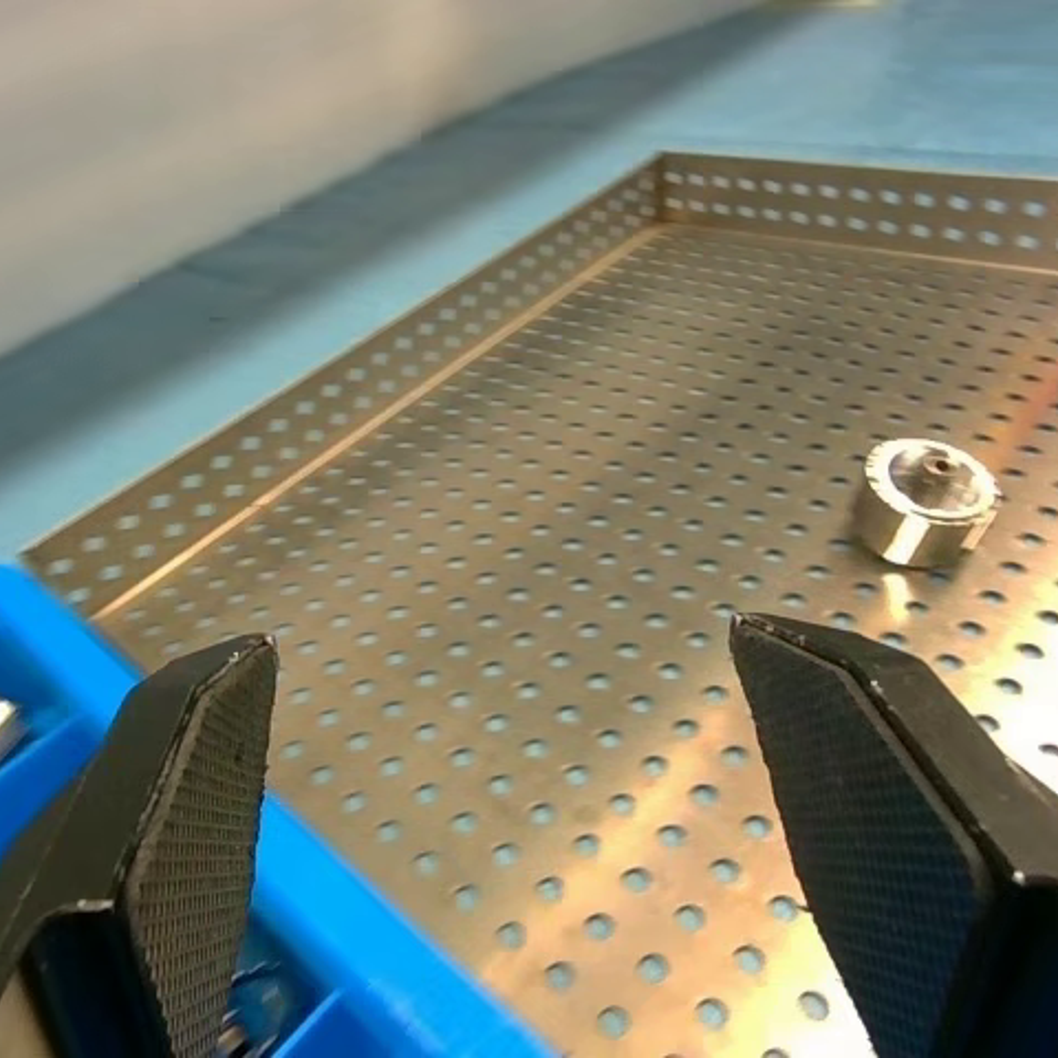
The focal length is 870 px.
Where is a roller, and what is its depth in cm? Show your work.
Location: (926, 497)
Edges: (907, 567), (943, 444)
Size in pixels = √((943 − 907)² + (567 − 444)²) = 128 px
True size ≈ 4.0 cm
Depth = focal length × true size ÷ size in pixels = 870 × 4.0 ÷ 128 = 27.2 cm
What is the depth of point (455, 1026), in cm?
14.4
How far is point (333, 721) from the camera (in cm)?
25.9
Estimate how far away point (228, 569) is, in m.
0.32
